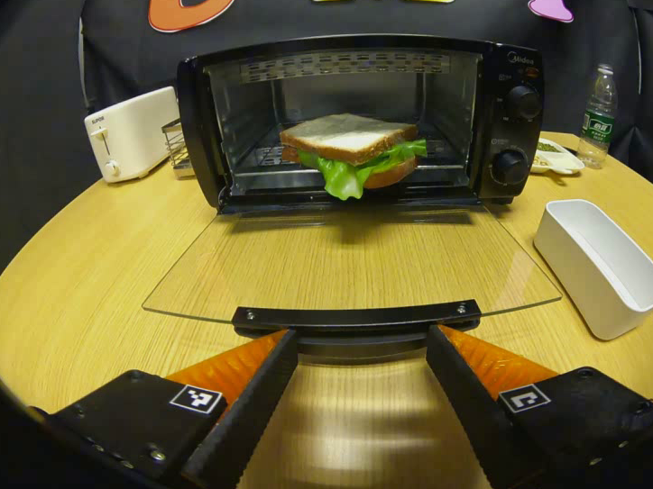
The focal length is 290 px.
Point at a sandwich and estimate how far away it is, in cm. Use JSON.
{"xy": [363, 149], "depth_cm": 22.7}
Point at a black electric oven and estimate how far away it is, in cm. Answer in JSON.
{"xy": [254, 106], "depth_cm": 31.4}
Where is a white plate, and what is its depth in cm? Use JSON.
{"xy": [563, 160], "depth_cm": 36.7}
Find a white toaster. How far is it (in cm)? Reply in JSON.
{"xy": [126, 136], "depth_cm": 32.9}
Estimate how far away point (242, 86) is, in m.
0.265
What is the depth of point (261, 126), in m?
0.342
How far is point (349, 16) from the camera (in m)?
0.478
